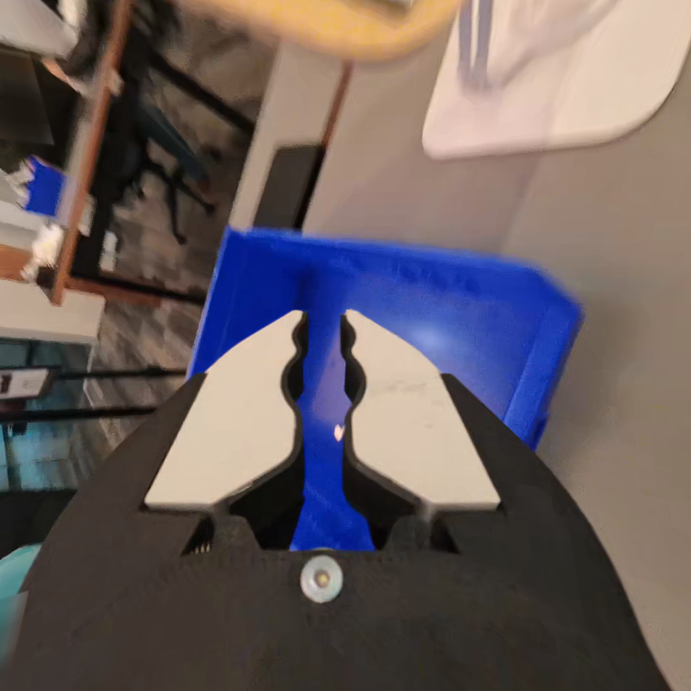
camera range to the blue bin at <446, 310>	288 mm
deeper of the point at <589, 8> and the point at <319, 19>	the point at <589, 8>
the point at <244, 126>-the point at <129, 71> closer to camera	the point at <129, 71>
